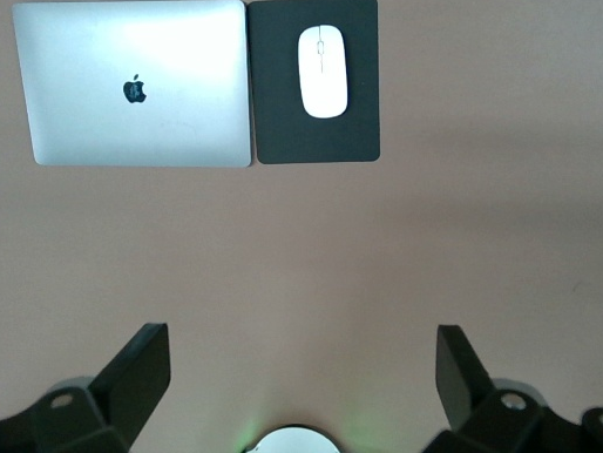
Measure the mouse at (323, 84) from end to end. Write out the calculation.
Actual size: about 11.5 cm
Endpoints: (319, 25), (326, 117)
Size in the image = sqrt((326 - 319)^2 + (117 - 25)^2) = 92 px
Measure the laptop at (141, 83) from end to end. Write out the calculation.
Actual size: about 30.5 cm
Endpoints: (23, 86), (247, 82)
Size in the image = sqrt((247 - 23)^2 + (86 - 82)^2) = 224 px
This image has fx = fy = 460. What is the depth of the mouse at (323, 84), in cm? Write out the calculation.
Depth = focal length * actual size / size in the image = 460 * 11.5 / 92 = 57.5 cm
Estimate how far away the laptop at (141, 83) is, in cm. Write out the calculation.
Depth = focal length * actual size / size in the image = 460 * 30.5 / 224 = 62.6 cm
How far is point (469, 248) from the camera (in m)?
0.626
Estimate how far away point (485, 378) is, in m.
0.117
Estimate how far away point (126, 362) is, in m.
0.122
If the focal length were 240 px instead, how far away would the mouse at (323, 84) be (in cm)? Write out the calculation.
Depth = focal length * actual size / size in the image = 240 * 11.5 / 92 = 30.0 cm
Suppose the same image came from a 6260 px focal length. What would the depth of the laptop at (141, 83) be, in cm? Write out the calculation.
Depth = focal length * actual size / size in the image = 6260 * 30.5 / 224 = 852.4 cm
